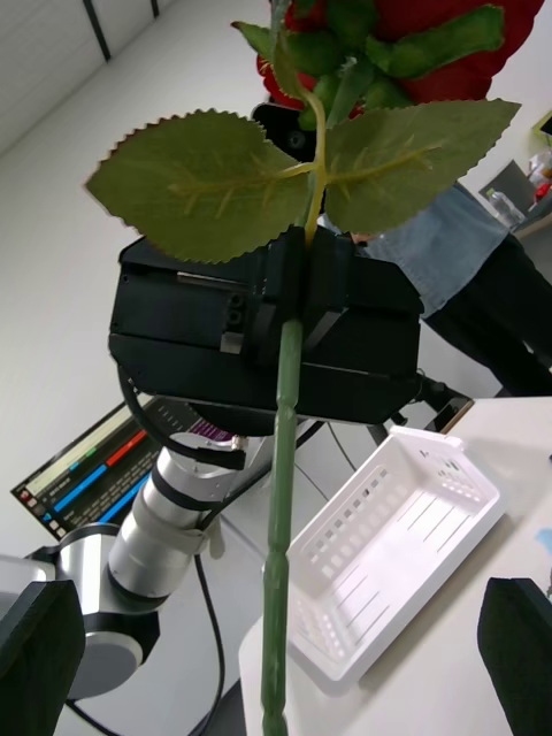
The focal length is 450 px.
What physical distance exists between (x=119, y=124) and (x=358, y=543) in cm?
236.2

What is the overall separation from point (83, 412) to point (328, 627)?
1749 mm

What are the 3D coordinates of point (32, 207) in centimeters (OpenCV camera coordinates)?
(-117.3, -80.1, 221.5)

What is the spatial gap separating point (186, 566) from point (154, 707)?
7.974 feet

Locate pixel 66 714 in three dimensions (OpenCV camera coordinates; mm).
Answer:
(-988, 1673, 2165)

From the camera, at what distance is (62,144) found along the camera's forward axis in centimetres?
226.4

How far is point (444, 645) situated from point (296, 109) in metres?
0.587

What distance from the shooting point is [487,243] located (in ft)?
4.287

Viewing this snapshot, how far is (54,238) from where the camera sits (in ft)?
7.261

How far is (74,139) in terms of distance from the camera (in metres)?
2.273

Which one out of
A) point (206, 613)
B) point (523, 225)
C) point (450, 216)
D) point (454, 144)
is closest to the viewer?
point (454, 144)

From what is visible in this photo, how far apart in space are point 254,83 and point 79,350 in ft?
5.495

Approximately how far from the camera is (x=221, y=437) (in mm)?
2119

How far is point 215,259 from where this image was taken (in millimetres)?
104

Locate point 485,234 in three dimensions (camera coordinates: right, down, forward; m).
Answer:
(0.627, -0.395, 1.306)

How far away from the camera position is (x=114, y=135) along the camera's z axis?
230.1cm

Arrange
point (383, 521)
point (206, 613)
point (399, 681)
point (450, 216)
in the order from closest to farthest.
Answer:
point (399, 681) < point (383, 521) < point (450, 216) < point (206, 613)

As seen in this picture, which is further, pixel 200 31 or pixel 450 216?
pixel 200 31

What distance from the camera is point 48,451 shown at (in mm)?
2095

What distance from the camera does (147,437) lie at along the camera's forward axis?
195.9cm

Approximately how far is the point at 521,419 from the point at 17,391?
82.99 inches

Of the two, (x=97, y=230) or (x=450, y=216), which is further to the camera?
(x=97, y=230)

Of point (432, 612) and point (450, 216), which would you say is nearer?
point (432, 612)
